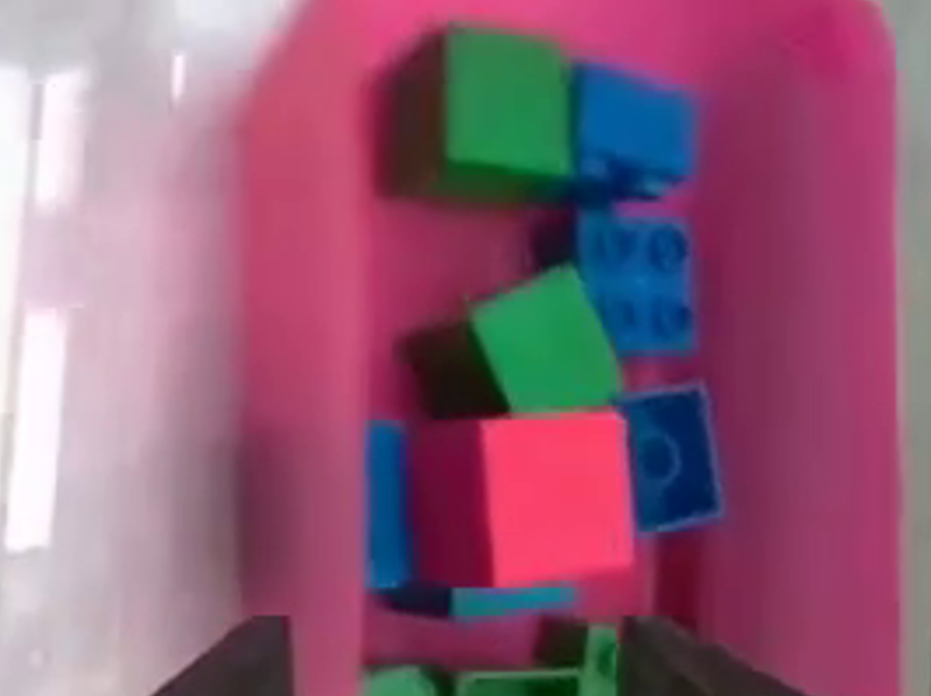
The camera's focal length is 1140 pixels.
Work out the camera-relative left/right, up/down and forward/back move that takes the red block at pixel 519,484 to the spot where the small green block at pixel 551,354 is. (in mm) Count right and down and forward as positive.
[+12, -27, +34]
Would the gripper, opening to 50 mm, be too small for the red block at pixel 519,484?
no
